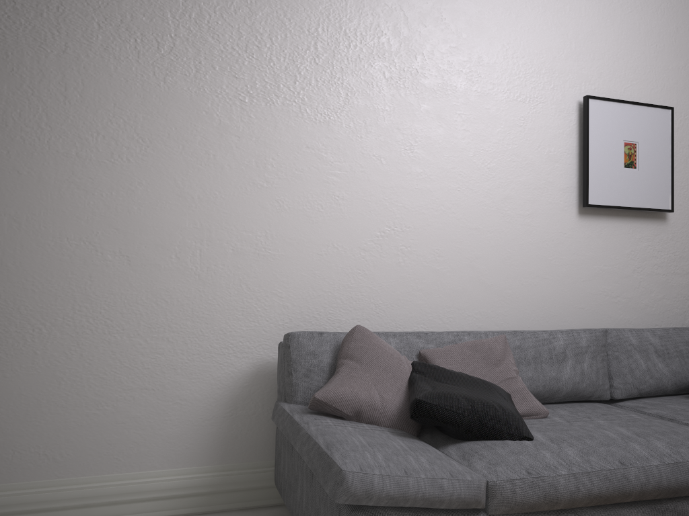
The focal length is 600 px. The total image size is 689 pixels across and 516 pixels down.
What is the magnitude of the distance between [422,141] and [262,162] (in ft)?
2.51

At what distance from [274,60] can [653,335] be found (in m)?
2.17

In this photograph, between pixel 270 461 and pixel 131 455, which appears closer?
pixel 131 455

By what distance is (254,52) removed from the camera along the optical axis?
101 inches

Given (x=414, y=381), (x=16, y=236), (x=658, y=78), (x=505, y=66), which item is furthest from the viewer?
(x=658, y=78)

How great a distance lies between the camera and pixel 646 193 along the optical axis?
3.17 m

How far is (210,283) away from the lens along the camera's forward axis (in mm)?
2482

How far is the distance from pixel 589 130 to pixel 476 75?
0.66 metres

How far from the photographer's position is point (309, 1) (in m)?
2.65

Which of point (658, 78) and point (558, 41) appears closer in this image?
point (558, 41)

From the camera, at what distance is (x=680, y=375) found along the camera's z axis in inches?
110

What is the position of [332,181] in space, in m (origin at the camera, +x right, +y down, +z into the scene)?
(-0.16, -0.34, 2.67)

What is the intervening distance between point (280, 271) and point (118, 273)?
0.65 m

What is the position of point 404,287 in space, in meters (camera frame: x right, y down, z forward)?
(0.17, 0.13, 2.77)

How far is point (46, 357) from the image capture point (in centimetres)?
228

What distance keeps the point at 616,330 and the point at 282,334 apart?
61.2 inches

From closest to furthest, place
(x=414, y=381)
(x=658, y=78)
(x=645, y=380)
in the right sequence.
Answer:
1. (x=414, y=381)
2. (x=645, y=380)
3. (x=658, y=78)

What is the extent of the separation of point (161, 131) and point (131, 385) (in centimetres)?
103

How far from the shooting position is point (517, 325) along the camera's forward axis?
2960 mm

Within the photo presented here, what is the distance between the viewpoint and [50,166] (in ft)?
7.54

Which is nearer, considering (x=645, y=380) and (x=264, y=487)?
(x=264, y=487)

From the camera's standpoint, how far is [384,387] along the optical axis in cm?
211

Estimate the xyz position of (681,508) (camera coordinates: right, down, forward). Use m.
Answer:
(0.95, 0.75, 1.80)
